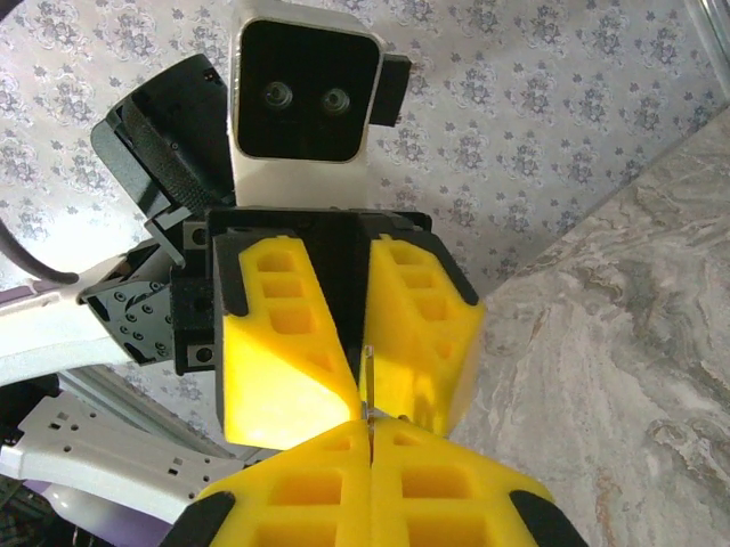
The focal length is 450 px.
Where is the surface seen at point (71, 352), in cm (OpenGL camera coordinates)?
(-19.2, -5.1, -28.6)

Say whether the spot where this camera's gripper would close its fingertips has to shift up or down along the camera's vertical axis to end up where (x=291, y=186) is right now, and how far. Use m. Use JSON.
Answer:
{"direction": "up", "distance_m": 0.068}

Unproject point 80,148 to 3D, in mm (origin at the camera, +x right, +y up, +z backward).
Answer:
(-372, 163, -573)

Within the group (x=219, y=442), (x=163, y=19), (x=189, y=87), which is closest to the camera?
(x=189, y=87)

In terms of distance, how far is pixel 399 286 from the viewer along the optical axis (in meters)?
0.13

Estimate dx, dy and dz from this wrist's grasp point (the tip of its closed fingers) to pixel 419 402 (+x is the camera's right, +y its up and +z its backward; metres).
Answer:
(0.012, 0.004, -0.015)

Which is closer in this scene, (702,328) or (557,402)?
(702,328)

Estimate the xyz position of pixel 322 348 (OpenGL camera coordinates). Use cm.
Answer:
(-1.0, -1.7, -10.0)

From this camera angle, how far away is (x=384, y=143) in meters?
0.61

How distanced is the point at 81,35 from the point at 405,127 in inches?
16.14

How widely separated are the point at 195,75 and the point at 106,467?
0.33m

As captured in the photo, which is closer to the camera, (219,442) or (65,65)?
(65,65)

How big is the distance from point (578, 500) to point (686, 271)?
9.86 inches

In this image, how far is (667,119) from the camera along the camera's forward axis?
2.102ft

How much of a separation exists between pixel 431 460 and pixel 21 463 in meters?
0.41

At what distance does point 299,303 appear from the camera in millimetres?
111

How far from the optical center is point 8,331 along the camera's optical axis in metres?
0.29

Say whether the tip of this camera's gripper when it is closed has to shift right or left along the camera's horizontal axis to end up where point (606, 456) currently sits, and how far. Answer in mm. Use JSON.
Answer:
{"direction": "right", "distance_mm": 198}

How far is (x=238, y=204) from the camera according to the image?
16.8 centimetres

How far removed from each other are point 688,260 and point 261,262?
47.9 centimetres

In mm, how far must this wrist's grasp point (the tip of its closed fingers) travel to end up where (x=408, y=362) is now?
26

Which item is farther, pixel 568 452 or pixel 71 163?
pixel 71 163

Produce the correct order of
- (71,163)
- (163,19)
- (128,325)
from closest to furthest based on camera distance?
1. (128,325)
2. (163,19)
3. (71,163)

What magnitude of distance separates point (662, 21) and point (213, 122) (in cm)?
65.8

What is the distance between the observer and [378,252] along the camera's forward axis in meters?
0.14

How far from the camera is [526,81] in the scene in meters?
0.60

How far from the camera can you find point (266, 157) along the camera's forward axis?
0.15 m
